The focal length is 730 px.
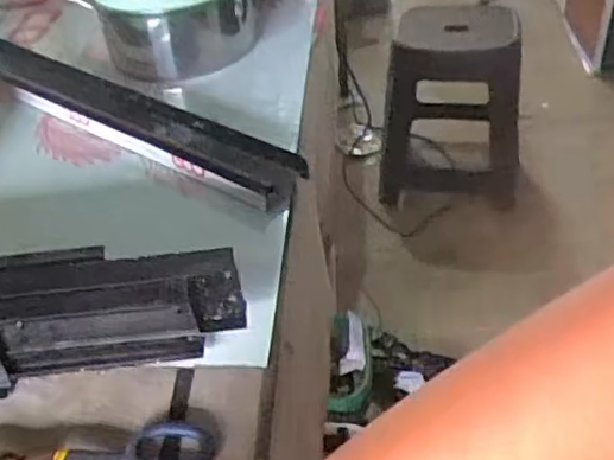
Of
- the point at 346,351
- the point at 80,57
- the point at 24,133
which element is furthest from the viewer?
the point at 346,351

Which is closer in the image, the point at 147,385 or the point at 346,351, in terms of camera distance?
the point at 147,385

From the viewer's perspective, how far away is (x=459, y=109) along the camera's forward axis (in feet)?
7.06

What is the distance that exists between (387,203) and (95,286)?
54.64 inches

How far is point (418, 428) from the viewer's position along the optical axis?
34.5 centimetres

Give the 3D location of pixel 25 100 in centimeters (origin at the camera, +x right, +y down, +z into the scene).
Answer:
(-35.7, -16.5, 92.6)

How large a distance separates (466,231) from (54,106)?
124.4 centimetres

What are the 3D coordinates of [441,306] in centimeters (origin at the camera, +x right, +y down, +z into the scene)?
(35.2, 20.1, 192.6)

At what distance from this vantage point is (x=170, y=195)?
781 millimetres

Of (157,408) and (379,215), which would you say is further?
(379,215)

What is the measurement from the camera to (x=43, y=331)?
57.6cm

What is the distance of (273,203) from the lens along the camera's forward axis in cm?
72.3

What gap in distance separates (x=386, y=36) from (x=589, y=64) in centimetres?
77.6

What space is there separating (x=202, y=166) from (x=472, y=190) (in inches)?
49.08

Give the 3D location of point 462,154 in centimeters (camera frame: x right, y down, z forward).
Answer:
(47.0, -22.8, 222.2)

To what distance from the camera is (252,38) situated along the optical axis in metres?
1.01

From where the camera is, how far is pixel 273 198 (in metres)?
0.73

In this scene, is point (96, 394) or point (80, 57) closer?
point (96, 394)

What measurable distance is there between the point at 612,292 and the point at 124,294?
0.36 meters

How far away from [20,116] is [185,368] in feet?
1.58

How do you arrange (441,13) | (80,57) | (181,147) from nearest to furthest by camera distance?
(181,147)
(80,57)
(441,13)

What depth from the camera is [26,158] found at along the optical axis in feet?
2.87

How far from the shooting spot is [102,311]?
0.57 m
